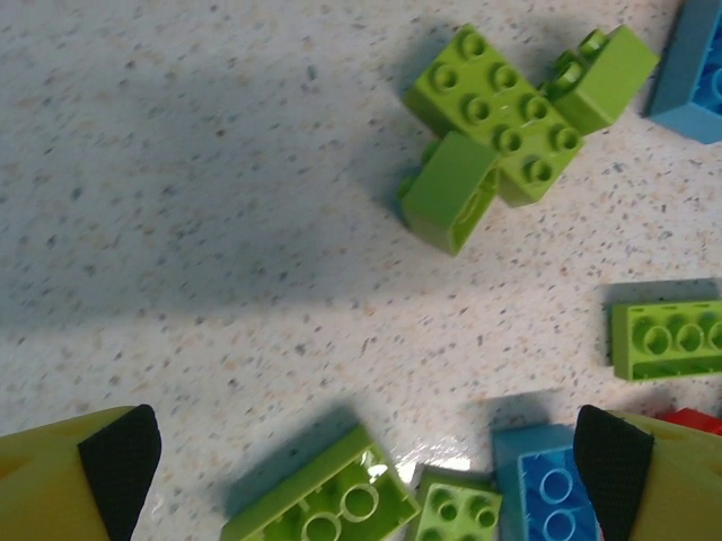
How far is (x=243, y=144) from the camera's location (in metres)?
0.16

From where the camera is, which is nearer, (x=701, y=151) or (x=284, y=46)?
(x=284, y=46)

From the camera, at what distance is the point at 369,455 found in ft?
0.52

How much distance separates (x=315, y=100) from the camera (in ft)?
0.55

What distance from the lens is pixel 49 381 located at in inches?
6.00

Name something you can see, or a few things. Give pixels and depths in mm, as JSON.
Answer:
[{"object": "lime green flat brick", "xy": [322, 502], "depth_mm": 153}, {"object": "blue brick", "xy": [542, 490], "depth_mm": 163}]

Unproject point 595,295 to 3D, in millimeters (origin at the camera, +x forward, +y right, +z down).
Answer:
(189, 101, 11)

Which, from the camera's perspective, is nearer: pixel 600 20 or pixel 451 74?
pixel 451 74

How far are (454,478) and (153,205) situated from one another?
0.515ft

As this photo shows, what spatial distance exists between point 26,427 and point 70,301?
0.05m

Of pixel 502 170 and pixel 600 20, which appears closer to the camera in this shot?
pixel 502 170

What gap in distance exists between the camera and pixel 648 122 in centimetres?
19.2

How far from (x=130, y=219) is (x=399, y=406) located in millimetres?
123

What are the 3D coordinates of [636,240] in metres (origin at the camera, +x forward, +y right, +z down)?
(0.192, 0.122, -0.013)

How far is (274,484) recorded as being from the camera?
0.548ft

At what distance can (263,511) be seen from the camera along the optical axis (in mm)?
154

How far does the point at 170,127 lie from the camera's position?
0.518 ft

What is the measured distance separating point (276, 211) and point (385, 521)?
4.67 inches
